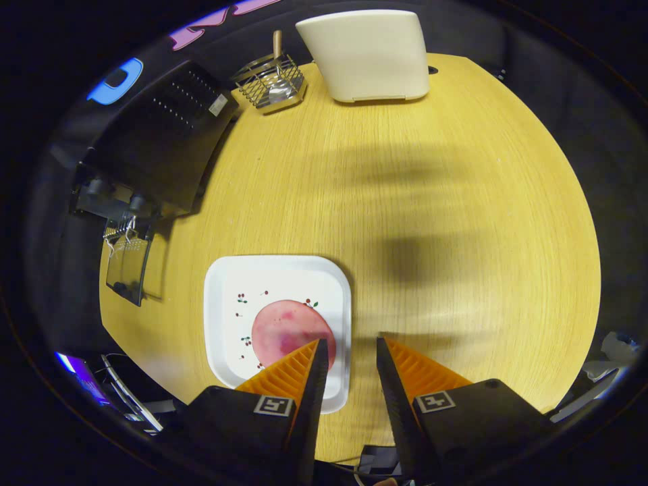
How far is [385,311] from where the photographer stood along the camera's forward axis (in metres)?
0.160

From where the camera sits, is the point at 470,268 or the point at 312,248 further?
the point at 312,248

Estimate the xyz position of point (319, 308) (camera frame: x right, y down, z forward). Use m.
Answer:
(-0.005, 0.061, 0.175)

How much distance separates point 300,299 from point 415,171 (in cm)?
16.1

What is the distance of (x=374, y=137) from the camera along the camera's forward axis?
0.197m

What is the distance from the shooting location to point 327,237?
0.191 meters

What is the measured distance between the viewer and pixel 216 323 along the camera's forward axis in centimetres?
20.0

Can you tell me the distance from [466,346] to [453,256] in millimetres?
85

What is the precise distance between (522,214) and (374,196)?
133 millimetres

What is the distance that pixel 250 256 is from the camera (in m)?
0.209

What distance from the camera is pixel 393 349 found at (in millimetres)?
118

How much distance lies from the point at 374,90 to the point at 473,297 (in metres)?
0.259

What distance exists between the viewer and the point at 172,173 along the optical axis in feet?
0.684

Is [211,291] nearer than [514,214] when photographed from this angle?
No

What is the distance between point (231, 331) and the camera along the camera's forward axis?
0.649 ft

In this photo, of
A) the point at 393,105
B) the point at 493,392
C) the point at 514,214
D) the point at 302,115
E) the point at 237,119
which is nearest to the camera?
the point at 493,392

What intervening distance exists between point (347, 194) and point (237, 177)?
0.503 ft

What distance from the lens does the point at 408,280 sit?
0.518 feet

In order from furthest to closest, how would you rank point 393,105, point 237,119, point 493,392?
point 237,119 → point 393,105 → point 493,392

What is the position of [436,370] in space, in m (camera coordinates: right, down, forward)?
(0.055, 0.075, 0.084)

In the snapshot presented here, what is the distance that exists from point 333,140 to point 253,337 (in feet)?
0.782

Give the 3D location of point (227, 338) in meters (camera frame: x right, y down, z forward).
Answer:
(-0.106, 0.112, 0.198)
